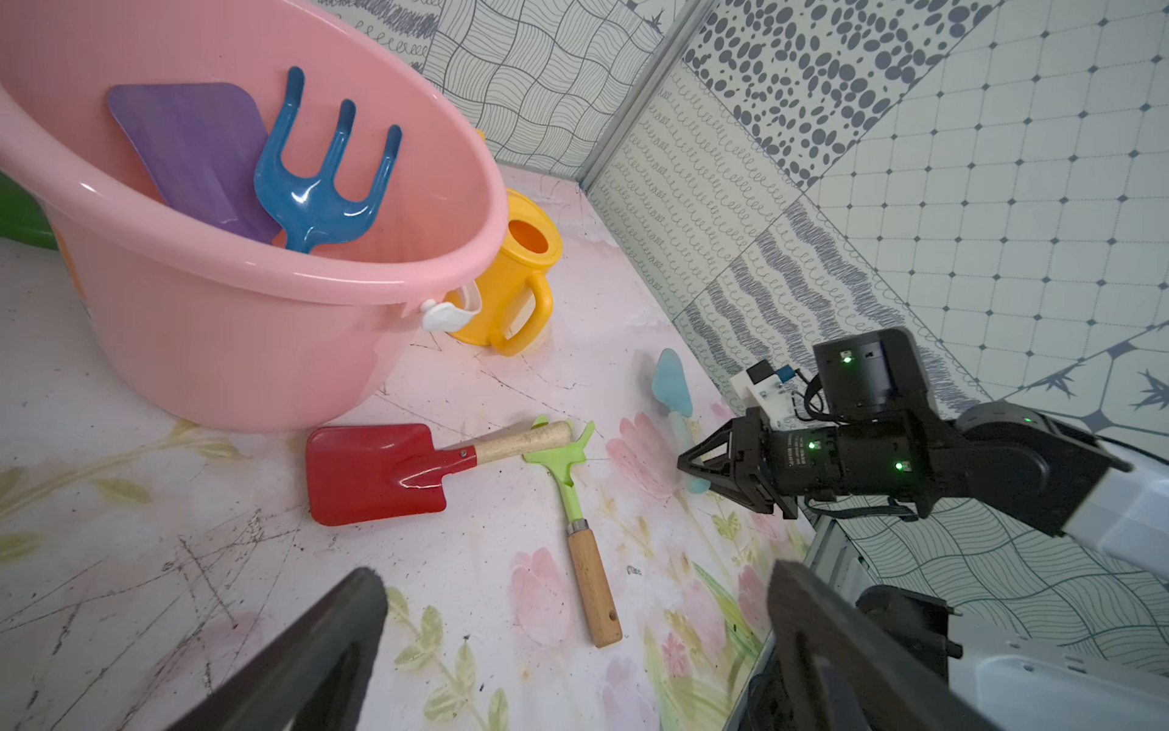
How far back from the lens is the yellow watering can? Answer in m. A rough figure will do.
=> 0.39
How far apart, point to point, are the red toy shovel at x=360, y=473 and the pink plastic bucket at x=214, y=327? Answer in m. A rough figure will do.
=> 0.14
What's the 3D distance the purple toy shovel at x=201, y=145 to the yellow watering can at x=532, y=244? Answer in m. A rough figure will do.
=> 0.24
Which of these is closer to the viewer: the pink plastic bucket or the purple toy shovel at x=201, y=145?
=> pink plastic bucket
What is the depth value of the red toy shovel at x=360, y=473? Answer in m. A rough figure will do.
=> 0.29
